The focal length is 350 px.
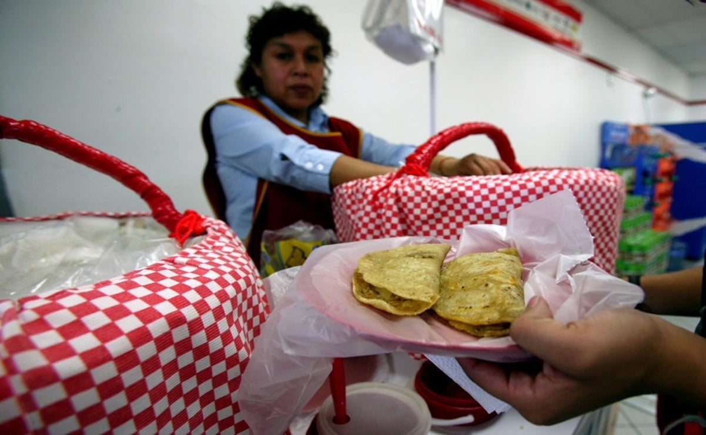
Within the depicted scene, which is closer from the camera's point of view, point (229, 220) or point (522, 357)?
point (522, 357)

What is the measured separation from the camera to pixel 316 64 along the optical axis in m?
1.09

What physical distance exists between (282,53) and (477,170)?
68 centimetres

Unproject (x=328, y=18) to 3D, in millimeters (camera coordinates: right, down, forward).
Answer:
(-111, -915, 1623)

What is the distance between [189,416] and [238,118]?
0.70 m

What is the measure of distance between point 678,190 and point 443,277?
15.9ft

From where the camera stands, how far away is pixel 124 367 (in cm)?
27

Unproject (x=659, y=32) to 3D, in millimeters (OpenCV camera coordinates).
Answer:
(2803, -1689, 3225)

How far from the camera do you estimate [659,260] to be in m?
3.34

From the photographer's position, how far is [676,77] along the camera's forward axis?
19.1 ft

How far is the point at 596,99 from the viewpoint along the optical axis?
397cm

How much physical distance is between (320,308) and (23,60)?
104 cm

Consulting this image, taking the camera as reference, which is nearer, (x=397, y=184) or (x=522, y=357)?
(x=522, y=357)

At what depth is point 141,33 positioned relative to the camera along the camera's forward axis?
108cm

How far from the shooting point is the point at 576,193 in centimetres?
57

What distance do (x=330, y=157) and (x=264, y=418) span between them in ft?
1.65

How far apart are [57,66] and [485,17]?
242 centimetres

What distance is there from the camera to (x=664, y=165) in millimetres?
3703

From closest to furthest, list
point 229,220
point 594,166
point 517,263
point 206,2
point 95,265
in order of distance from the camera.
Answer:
point 517,263
point 95,265
point 229,220
point 206,2
point 594,166

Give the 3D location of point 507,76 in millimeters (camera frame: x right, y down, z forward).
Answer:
(1177, -1076, 2697)

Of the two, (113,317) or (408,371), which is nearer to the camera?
(113,317)

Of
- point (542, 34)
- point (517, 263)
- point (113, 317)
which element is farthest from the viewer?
point (542, 34)

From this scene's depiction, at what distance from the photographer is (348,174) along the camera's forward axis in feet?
2.36
